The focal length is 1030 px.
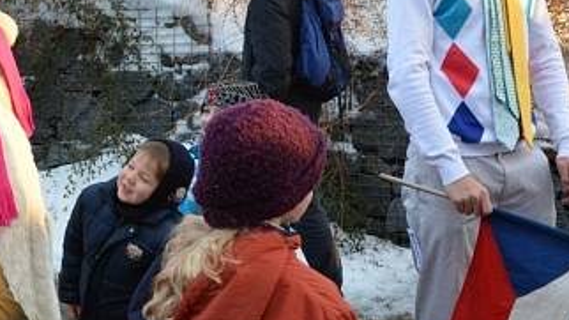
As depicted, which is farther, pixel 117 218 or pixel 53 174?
pixel 53 174

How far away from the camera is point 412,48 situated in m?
3.51

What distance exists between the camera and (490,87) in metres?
3.60

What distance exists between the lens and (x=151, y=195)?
3598 mm

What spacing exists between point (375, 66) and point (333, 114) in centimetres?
48

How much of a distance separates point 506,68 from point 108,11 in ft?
18.7

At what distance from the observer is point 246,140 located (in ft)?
7.44

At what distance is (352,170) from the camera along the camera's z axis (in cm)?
751

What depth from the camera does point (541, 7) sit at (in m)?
3.83

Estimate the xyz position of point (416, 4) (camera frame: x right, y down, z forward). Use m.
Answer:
(0.45, -0.53, 3.54)

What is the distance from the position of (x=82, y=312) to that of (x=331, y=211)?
3.86 meters

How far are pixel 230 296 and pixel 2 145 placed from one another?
5.76 ft

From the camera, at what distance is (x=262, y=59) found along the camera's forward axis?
485 centimetres

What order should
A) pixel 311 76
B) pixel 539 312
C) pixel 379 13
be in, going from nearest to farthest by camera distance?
pixel 539 312 → pixel 311 76 → pixel 379 13

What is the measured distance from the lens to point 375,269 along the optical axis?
691 cm

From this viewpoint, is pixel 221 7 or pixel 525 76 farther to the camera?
pixel 221 7

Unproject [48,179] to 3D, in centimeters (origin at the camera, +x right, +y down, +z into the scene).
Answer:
(-199, 16, 868)

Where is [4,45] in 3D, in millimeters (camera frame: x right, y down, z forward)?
(-1061, -435, 3904)

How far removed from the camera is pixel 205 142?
92.5 inches

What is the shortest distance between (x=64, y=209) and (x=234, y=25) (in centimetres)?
203

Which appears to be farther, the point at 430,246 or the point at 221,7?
the point at 221,7

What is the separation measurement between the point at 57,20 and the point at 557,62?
575 cm

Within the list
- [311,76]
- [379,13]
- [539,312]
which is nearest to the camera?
[539,312]
